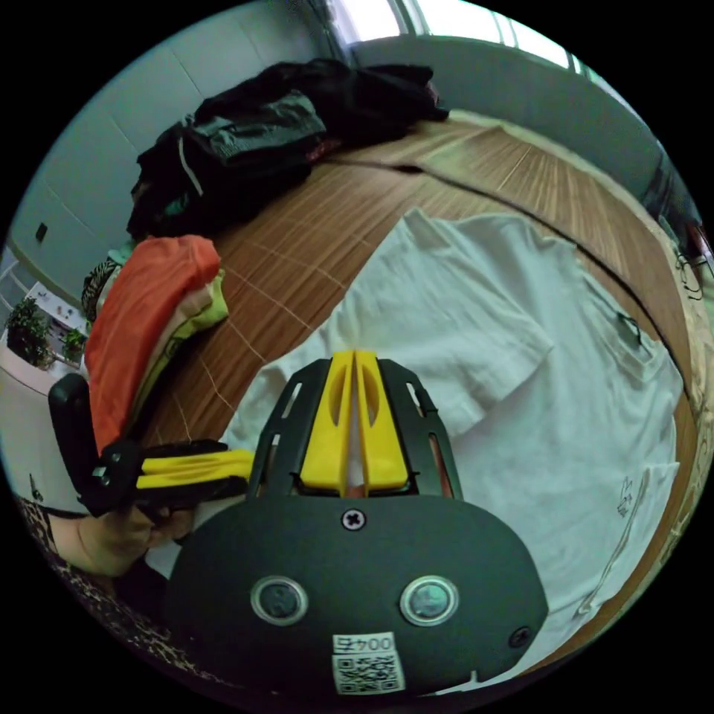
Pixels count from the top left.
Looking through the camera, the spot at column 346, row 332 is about 7.0 inches away.
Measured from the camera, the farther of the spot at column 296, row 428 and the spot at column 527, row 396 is the spot at column 527, row 396.
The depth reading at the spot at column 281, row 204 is 11.7 inches.
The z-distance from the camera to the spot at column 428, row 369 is 6.0 inches.
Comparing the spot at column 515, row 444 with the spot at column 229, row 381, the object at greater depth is the spot at column 229, row 381.
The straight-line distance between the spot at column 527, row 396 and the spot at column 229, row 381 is 11.3 inches.
